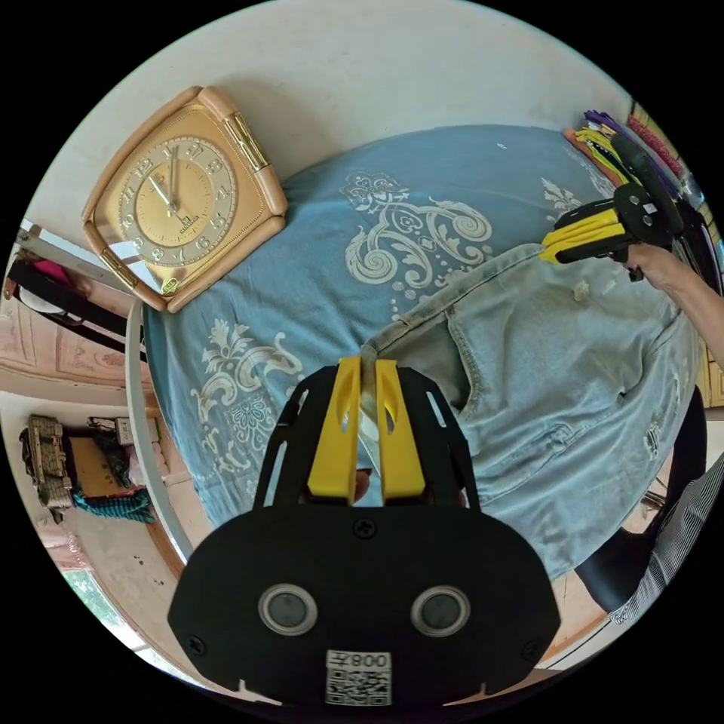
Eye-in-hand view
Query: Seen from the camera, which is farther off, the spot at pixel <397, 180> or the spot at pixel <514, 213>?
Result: the spot at pixel <397, 180>
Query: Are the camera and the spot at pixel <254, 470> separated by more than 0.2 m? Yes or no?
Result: yes
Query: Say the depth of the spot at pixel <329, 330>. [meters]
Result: 0.335 m
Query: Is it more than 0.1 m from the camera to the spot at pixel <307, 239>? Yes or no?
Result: yes
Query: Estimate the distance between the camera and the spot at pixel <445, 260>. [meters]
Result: 0.311 m
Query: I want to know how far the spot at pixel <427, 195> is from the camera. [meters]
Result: 0.326 m
